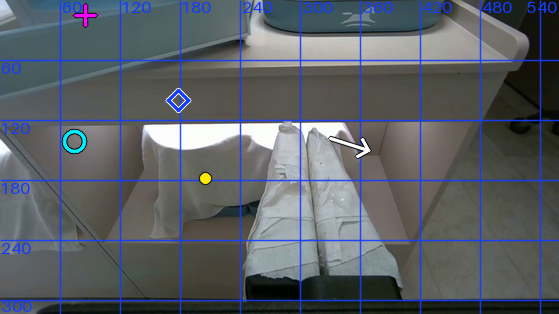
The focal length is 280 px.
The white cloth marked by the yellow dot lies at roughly 28.1 in from the camera.
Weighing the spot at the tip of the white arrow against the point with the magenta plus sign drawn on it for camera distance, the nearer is the point with the magenta plus sign drawn on it.
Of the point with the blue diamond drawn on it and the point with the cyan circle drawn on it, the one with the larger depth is the point with the cyan circle drawn on it.
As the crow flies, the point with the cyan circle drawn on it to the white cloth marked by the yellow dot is 12.4 in.
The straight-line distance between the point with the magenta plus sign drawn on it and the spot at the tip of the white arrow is 33.1 in.
